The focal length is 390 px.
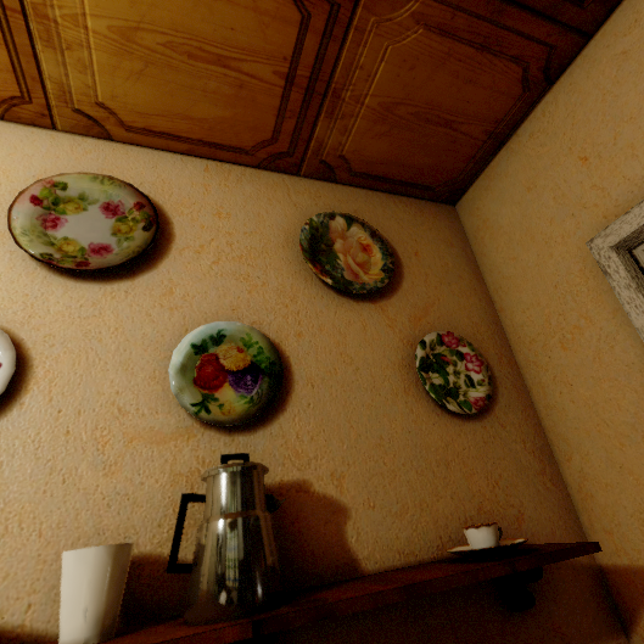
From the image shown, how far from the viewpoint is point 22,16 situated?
102 cm

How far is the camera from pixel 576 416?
1242 mm

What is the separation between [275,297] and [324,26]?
82 cm

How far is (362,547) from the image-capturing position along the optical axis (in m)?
0.99

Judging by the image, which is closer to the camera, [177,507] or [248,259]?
[177,507]

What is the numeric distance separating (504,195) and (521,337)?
0.59 metres

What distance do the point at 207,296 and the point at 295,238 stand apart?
409 millimetres

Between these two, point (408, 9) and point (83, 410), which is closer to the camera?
point (83, 410)

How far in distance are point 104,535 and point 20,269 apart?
2.32 feet

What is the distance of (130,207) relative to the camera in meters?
1.22

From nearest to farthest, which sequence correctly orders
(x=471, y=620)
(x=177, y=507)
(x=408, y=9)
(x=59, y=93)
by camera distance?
(x=177, y=507) → (x=471, y=620) → (x=408, y=9) → (x=59, y=93)

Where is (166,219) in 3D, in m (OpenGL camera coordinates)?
(-0.51, 0.34, -1.28)

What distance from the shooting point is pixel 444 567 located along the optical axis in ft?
2.84

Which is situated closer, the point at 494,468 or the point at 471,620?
the point at 471,620

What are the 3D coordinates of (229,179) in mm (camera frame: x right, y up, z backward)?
(-345, 536, -1453)

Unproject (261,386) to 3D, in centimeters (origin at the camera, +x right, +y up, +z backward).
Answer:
(-17, -18, -109)

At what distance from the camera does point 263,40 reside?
3.71ft

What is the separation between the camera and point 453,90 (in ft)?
4.37

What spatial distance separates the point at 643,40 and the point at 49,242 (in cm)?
179

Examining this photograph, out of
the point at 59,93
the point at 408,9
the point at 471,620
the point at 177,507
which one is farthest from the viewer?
the point at 59,93

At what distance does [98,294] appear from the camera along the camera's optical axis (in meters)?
1.08

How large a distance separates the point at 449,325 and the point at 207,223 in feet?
3.10

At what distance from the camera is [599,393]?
1.17 m
